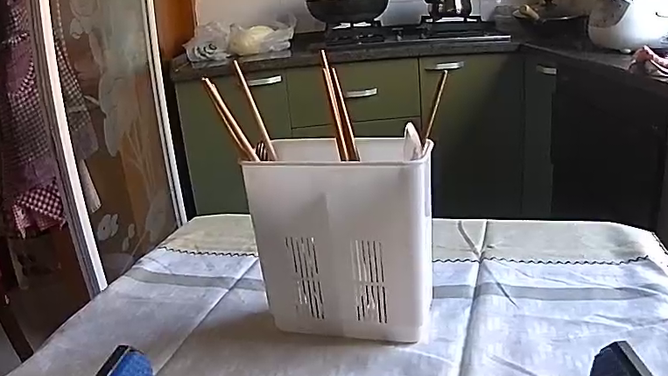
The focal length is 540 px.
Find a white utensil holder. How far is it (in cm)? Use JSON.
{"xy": [342, 233], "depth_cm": 40.5}
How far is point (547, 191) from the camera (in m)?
1.848
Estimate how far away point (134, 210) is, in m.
1.381
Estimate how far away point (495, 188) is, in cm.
208.2
